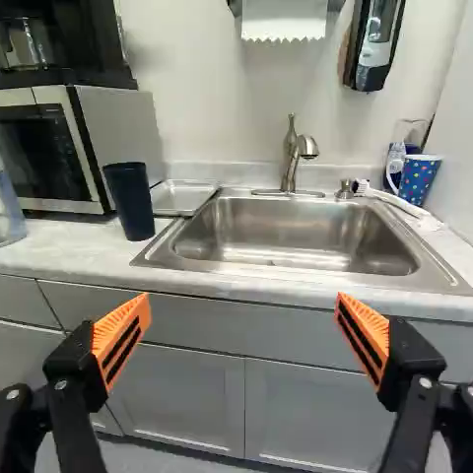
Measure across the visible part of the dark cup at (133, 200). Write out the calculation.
Actual size: about 7.5 cm
Endpoints: (115, 204), (150, 198)
Size in the image = sqrt((150 - 115)^2 + (204 - 198)^2) = 36 px
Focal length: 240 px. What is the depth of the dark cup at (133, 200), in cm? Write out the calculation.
Depth = focal length * actual size / size in the image = 240 * 7.5 / 36 = 50.0 cm
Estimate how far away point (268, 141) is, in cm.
87.5
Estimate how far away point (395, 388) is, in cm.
11.2
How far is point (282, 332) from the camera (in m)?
0.466
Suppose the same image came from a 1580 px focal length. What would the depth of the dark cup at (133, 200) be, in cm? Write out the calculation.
Depth = focal length * actual size / size in the image = 1580 * 7.5 / 36 = 329.2 cm
